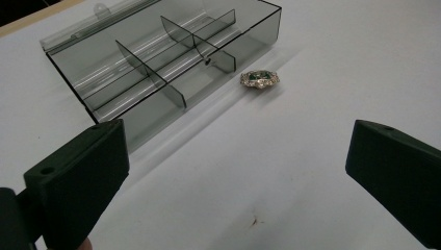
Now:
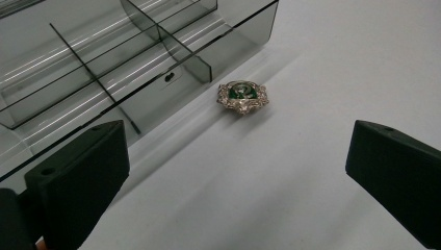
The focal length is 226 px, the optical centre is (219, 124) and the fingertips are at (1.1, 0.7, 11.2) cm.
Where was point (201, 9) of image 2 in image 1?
[222, 24]
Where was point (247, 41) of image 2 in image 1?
[259, 42]
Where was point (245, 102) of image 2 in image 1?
[262, 81]
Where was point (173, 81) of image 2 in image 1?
[205, 71]
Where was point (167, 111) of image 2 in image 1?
[203, 93]
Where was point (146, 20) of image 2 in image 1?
[183, 33]
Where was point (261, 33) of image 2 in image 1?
[270, 35]
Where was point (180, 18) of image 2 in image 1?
[206, 31]
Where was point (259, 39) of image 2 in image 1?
[268, 39]
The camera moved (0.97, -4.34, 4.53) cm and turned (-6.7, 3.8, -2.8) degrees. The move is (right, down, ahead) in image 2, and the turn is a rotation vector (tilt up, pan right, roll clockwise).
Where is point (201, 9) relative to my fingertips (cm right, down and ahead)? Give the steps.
Match in image 1: (222, 24)
Lens distortion: small
With the camera's turn undone = (222, 24) rotated by (6.7, -3.8, 2.8) degrees = (213, -10)
Parallax in y = -10 - 9 = -19 px
Pixels from centre = -10 - 124 = -134 px
Depth = (focal length × move down - pixels from centre × move ahead) / parallax = (226 × (-4.34) - (-134) × 4.53) / (-19) = (-980.84 - (-607.02)) / (-19) = -373.82 / (-19) = 19.7 cm
Right of the camera = (x - centre x) × depth / focal length = (201 - 219) × 19.7 / 226 = -1.6 cm
Down from the camera = (y - centre y) × depth / focal length = (9 - 124) × 19.7 / 226 = -10.0 cm
From the fingertips = (right, down, depth) - fingertips = (-1.6, -10.0, 19.7) - (1.1, 0.7, 11.2) = (-2.7, -10.7, 8.5) cm
Is that point where the fingertips would close? no
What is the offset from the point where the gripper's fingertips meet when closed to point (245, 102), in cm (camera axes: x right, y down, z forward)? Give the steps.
Match in image 1: (262, 81)
Lens distortion: small
With the camera's turn undone = (262, 81) rotated by (6.7, -3.8, 2.8) degrees = (250, 55)
Parallax in y = 55 - 102 = -47 px
Pixels from centre = 55 - 124 = -69 px
Depth = (focal length × move down - pixels from centre × move ahead) / parallax = (226 × (-4.34) - (-69) × 4.53) / (-47) = (-980.84 - (-312.57)) / (-47) = -668.27 / (-47) = 14.2 cm
Right of the camera = (x - centre x) × depth / focal length = (245 - 219) × 14.2 / 226 = 1.6 cm
Down from the camera = (y - centre y) × depth / focal length = (102 - 124) × 14.2 / 226 = -1.4 cm
From the fingertips = (right, down, depth) - fingertips = (1.6, -1.4, 14.2) - (1.1, 0.7, 11.2) = (0.5, -2.1, 3.0) cm
Is that point where the fingertips would close? no
